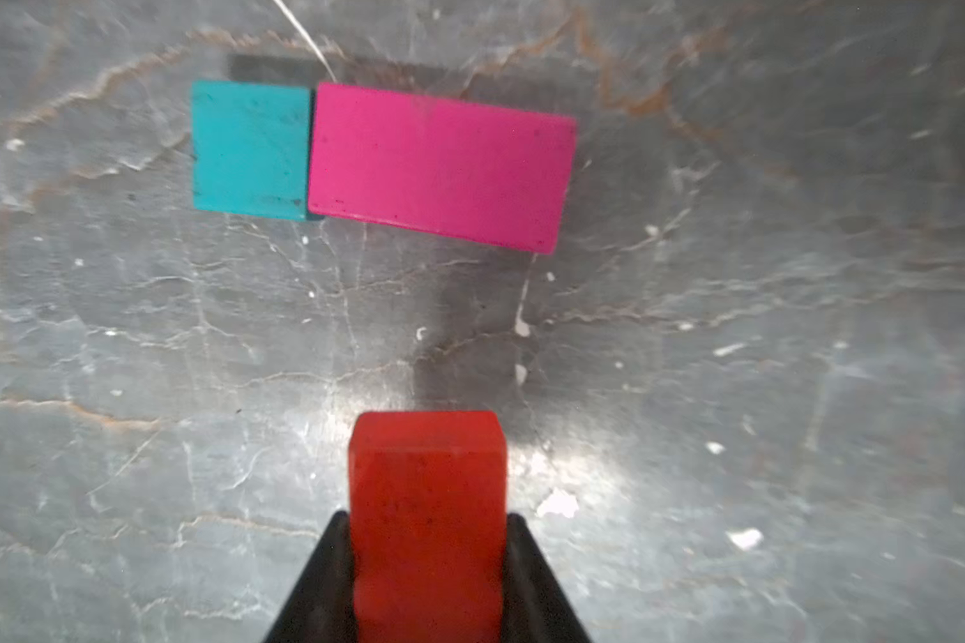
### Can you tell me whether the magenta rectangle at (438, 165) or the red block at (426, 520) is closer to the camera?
Going with the red block.

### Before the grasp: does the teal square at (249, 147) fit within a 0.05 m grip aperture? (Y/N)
Y

